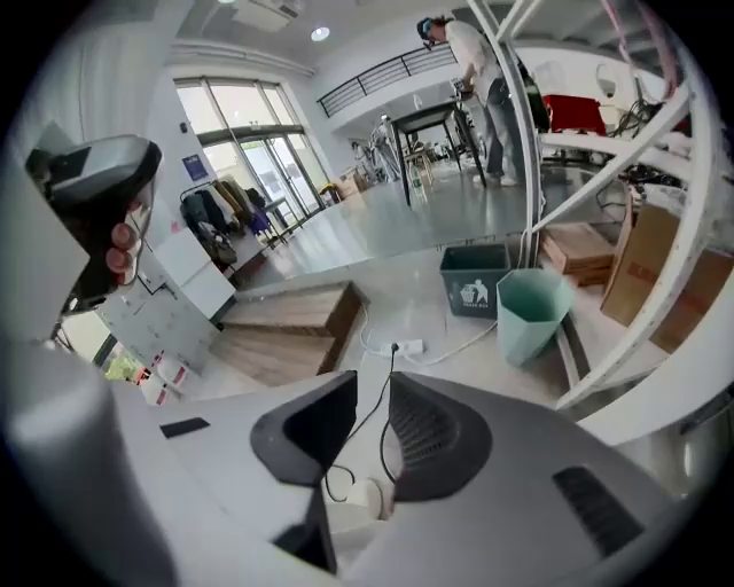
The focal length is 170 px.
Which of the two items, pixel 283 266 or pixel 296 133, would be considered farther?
pixel 296 133

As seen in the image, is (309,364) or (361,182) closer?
(309,364)

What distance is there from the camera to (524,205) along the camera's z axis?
2.362ft

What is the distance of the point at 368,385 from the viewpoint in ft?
2.296

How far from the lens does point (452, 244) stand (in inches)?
28.49

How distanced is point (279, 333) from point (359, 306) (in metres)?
0.594

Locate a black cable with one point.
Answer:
[390, 368]

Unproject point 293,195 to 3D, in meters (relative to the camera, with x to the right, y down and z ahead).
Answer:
(-1.933, -2.285, 3.749)

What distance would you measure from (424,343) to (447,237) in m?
0.509

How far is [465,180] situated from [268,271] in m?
2.340

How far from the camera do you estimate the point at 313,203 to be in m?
4.414

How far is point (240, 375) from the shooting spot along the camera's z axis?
3.067ft

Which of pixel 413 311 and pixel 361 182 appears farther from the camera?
pixel 361 182

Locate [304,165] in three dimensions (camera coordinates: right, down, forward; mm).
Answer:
(-1915, -3505, 4155)

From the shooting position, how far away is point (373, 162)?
4597 mm

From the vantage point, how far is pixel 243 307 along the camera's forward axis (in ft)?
5.082

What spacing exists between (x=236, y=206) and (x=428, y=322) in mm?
2803

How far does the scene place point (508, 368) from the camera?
50.7cm
